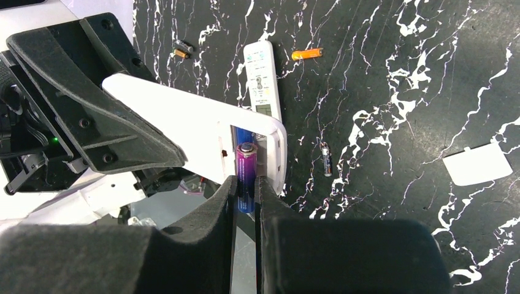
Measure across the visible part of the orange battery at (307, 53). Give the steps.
True span ≈ 4.2 cm
Edge pixels: (291, 56), (321, 52)
Span in pixels = √((321 - 291)² + (56 - 52)²) = 30 px
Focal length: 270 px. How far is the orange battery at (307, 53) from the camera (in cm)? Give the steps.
Distance = focal length × true span / span in pixels = 270 × 4.2 / 30 = 37.8 cm
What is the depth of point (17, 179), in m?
0.26
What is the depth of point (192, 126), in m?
0.15
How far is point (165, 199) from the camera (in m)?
0.77
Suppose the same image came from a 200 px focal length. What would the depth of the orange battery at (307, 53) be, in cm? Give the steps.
Distance = focal length × true span / span in pixels = 200 × 4.2 / 30 = 28.0 cm
